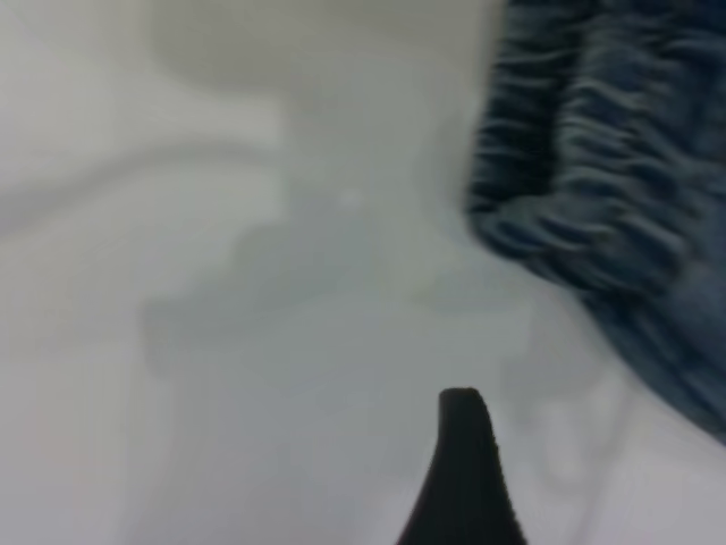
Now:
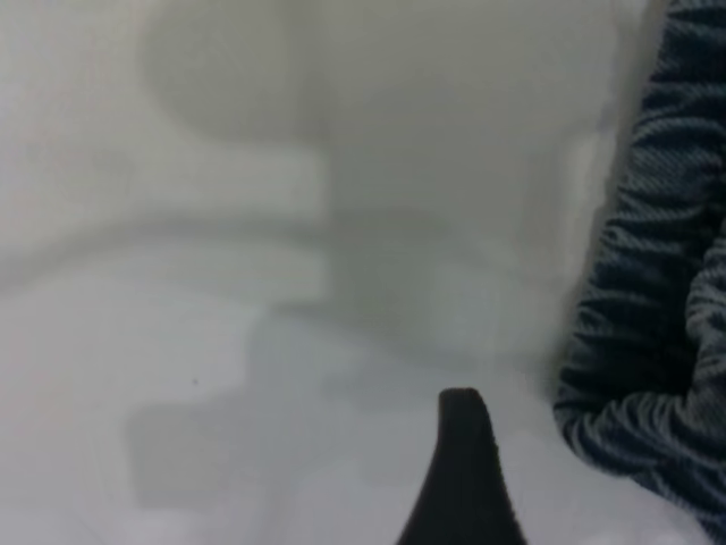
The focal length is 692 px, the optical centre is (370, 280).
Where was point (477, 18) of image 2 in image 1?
out of view
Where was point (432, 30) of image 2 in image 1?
out of view
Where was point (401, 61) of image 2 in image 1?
out of view
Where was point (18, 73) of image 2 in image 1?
out of view
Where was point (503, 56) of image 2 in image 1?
out of view
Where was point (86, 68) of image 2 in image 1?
out of view
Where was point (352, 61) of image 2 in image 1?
out of view
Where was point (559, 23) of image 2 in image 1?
out of view
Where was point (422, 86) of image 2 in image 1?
out of view
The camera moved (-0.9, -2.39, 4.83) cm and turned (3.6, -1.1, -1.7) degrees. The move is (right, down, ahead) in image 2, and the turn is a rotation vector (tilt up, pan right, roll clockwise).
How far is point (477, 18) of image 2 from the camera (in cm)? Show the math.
Match in image 1: out of view, so can't triangulate
Estimated depth: about 12.2 cm
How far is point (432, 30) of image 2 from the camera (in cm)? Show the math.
Match in image 1: out of view, so can't triangulate
Estimated depth: about 12.2 cm
